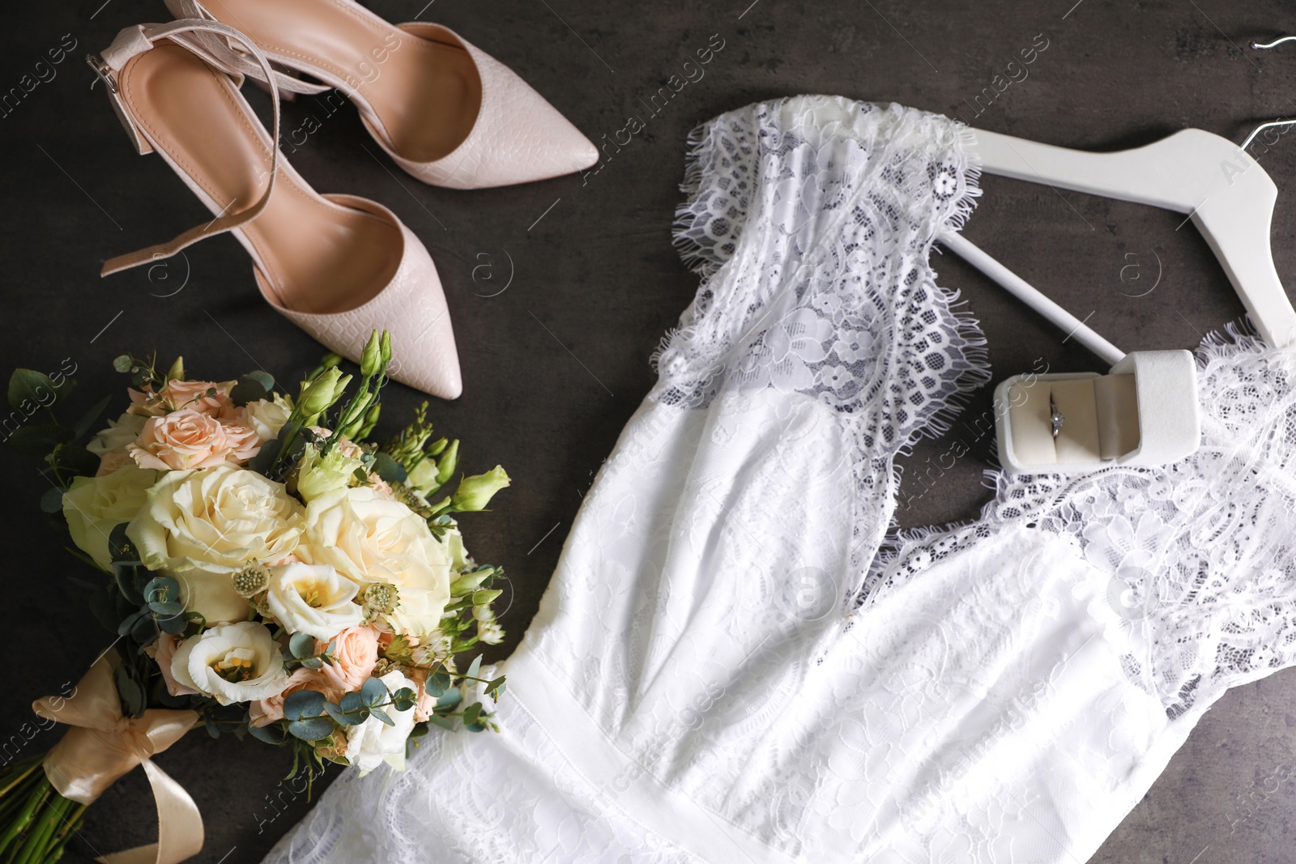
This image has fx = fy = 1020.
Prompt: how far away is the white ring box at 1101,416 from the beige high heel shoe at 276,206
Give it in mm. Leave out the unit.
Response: 457

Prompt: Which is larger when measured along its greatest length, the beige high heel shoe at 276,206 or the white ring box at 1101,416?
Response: beige high heel shoe

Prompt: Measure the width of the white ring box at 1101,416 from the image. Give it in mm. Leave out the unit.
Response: 48

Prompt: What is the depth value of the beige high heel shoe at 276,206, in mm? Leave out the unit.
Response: 569

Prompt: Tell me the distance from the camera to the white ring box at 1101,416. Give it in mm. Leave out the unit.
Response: 519

